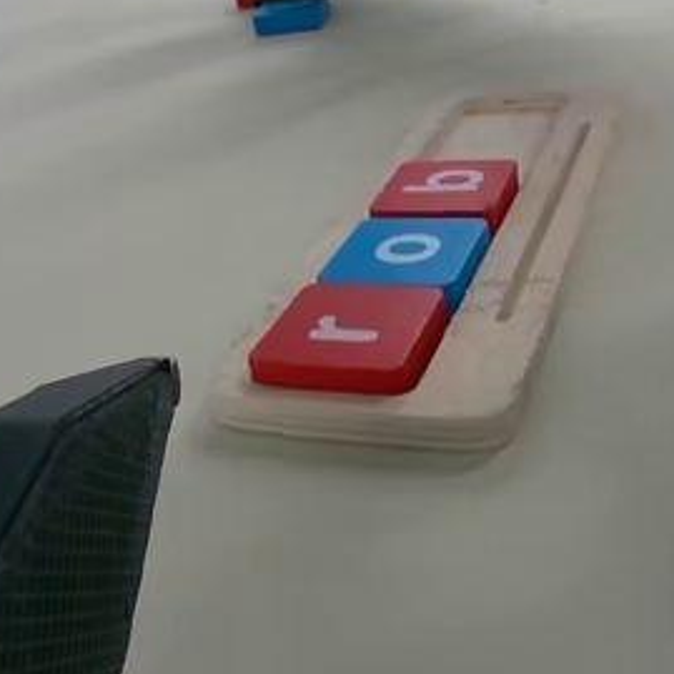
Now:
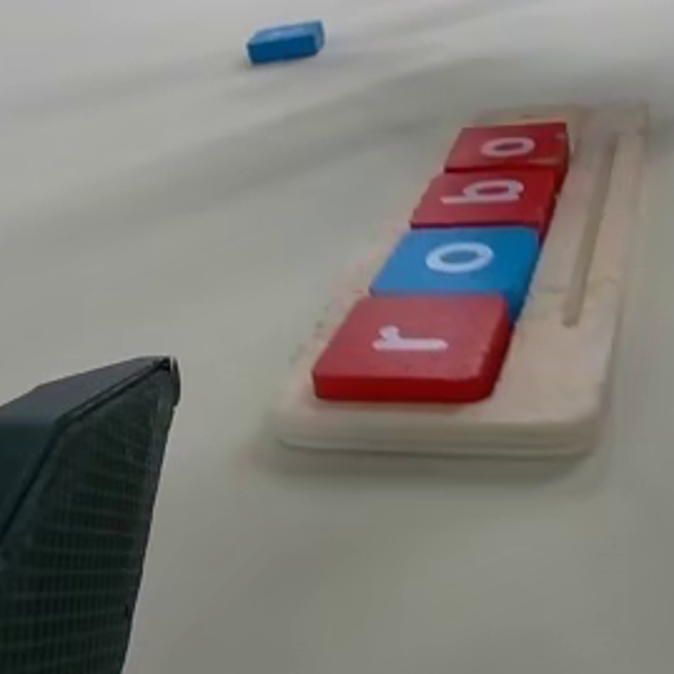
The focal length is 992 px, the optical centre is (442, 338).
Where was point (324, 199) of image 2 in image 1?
[301, 180]
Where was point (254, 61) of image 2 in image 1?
[259, 34]
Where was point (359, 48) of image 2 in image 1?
[362, 24]
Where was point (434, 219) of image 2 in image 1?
[393, 208]
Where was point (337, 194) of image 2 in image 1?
[313, 175]
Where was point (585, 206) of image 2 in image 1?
[542, 199]
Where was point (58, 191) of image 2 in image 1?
[52, 162]
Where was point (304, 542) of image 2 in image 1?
[224, 520]
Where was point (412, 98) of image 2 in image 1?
[402, 79]
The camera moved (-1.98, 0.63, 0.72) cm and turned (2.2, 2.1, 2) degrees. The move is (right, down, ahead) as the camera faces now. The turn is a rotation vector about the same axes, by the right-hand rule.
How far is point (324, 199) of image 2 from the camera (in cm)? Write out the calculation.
In image 1: (301, 180)
Lens distortion: small
Corrected for the turn = (301, 180) rotated by (-2.2, -2.1, -2) degrees = (260, 224)
Disparity in x = 260 - 324 = -64 px
Pixels from centre = 260 - 442 = -182 px
Depth = (focal length * move right - pixels from centre * move ahead) / disparity = (992 * (-1.98) - (-182) * 0.72) / (-64) = (-1964.16 - (-131.04)) / (-64) = -1833.12 / (-64) = 28.6 cm
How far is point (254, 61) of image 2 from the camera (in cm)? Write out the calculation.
In image 1: (259, 34)
Lens distortion: small
Corrected for the turn = (259, 34) rotated by (-2.2, -2.1, -2) degrees = (213, 80)
Disparity in x = 213 - 254 = -41 px
Pixels from centre = 213 - 442 = -229 px
Depth = (focal length * move right - pixels from centre * move ahead) / disparity = (992 * (-1.98) - (-229) * 0.72) / (-41) = (-1964.16 - (-164.88)) / (-41) = -1799.28 / (-41) = 43.9 cm
